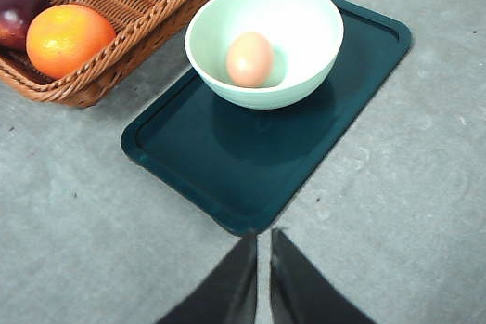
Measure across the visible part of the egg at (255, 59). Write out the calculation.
Real size ≈ 4.1 cm
Opposite edges: (226, 59), (272, 59)
Size in pixels = 272 - 226 = 46 px
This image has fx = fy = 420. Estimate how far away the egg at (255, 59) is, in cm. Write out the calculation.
Depth = focal length × real size / size in pixels = 420 × 4.1 / 46 = 37.4 cm
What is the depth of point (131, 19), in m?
0.460
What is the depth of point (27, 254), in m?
0.331
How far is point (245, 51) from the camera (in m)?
0.375
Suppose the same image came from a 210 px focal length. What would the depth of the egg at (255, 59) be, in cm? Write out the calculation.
Depth = focal length × real size / size in pixels = 210 × 4.1 / 46 = 18.7 cm
